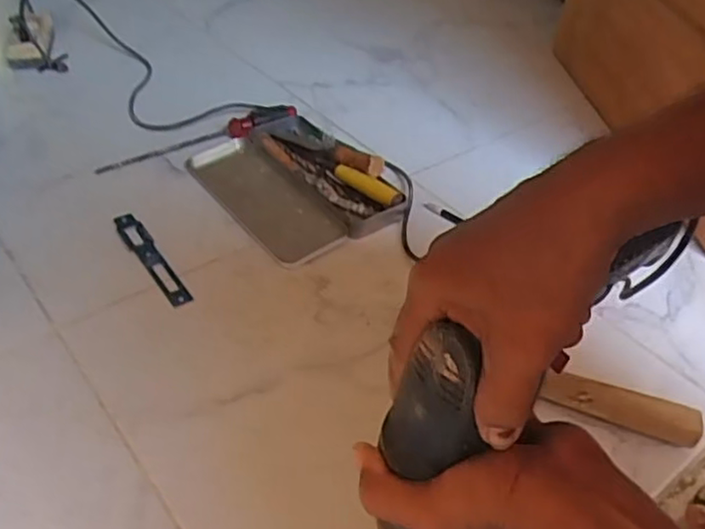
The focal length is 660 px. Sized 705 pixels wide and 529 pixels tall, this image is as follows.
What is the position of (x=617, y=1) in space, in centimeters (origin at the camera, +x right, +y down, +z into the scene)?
(41.8, -41.5, 104.7)

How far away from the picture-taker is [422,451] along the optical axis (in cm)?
36.0

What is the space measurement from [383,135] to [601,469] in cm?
75.3

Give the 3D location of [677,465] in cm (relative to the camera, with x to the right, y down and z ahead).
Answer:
(30.4, 18.8, 62.2)

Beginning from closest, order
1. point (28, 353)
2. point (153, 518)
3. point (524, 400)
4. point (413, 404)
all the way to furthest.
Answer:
point (524, 400) < point (413, 404) < point (153, 518) < point (28, 353)

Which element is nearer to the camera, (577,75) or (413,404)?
(413,404)

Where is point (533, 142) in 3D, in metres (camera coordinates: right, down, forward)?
(0.280, -0.188, 1.026)

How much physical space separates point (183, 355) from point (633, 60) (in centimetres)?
80.7

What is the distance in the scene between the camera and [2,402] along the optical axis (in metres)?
0.636

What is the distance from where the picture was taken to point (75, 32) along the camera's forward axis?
4.080ft

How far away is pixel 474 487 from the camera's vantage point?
340 millimetres

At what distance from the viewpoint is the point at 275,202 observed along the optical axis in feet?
2.868

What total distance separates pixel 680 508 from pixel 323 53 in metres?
0.939

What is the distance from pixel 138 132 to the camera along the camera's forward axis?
0.995 m

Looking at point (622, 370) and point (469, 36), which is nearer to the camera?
point (622, 370)

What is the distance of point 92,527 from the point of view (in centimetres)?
55.2

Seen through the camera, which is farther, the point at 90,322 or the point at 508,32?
the point at 508,32

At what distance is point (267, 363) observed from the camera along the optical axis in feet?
2.235

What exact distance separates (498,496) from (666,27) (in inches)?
34.88

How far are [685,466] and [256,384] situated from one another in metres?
0.415

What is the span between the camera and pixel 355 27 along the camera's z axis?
1.336m

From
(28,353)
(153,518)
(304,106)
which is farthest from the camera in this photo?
(304,106)

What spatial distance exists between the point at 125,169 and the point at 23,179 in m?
0.130
